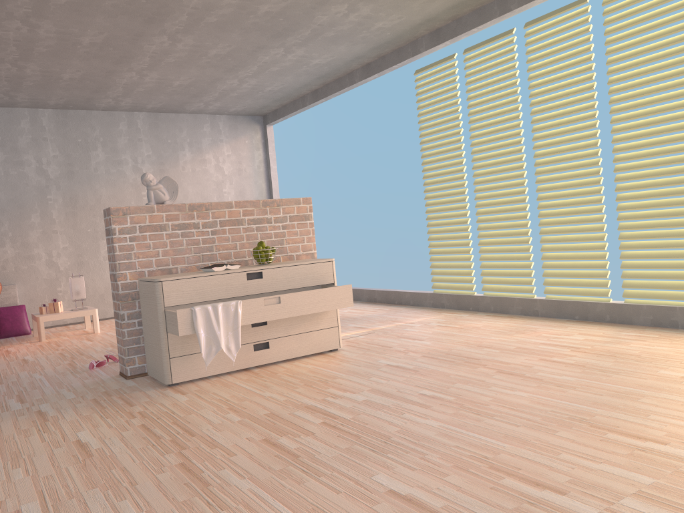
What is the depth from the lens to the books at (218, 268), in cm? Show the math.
Edges: (201, 268), (240, 266)
Actual span across the line of sight ~ 24.1 cm
Span in pixels = sqrt((240 - 201)**2 + (268 - 266)**2) = 39 px
Focal length ~ 590 px
Distance = focal length * actual span / span in pixels = 590 * 24.1 / 39 = 364.6 cm
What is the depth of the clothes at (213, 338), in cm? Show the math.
Edges: (206, 304), (206, 367)
Actual span across the line of sight ~ 34.8 cm
Span in pixels = 367 - 304 = 63 px
Distance = focal length * actual span / span in pixels = 590 * 34.8 / 63 = 325.9 cm
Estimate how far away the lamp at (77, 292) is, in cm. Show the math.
Edges: (78, 275), (81, 308)
Actual span across the line of sight ~ 33.5 cm
Span in pixels = sqrt((81 - 78)**2 + (308 - 275)**2) = 33 px
Distance = focal length * actual span / span in pixels = 590 * 33.5 / 33 = 598.9 cm
